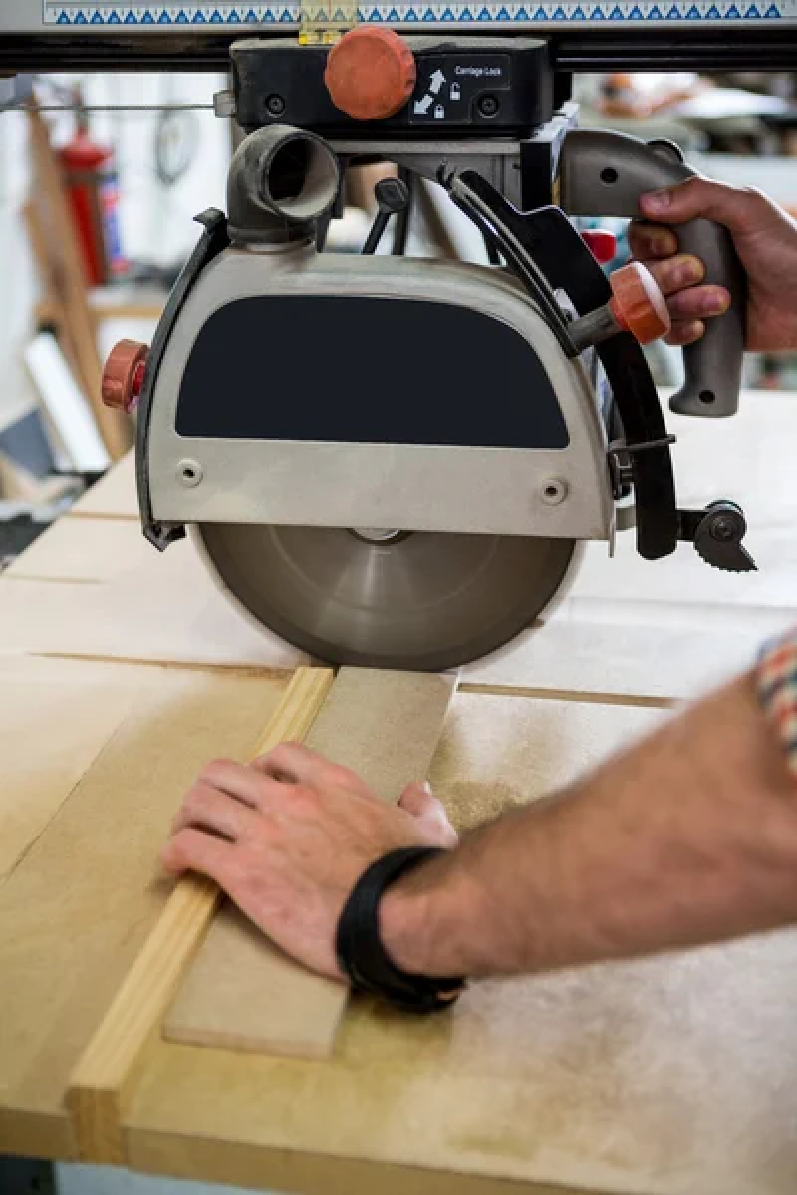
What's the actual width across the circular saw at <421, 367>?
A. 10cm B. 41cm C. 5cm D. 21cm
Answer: B.
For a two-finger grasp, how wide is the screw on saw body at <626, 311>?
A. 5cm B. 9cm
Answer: A.
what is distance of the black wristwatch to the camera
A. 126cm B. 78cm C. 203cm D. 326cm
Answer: A.
